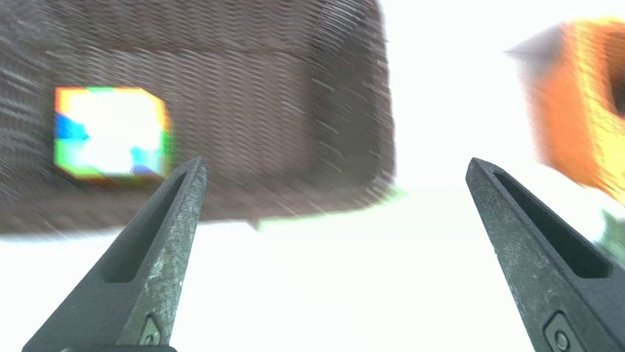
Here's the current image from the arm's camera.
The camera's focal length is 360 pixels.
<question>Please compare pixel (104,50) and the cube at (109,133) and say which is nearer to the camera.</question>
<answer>the cube at (109,133)</answer>
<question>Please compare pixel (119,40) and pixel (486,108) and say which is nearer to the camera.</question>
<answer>pixel (119,40)</answer>
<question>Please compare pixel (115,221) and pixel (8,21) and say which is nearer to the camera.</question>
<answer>pixel (115,221)</answer>
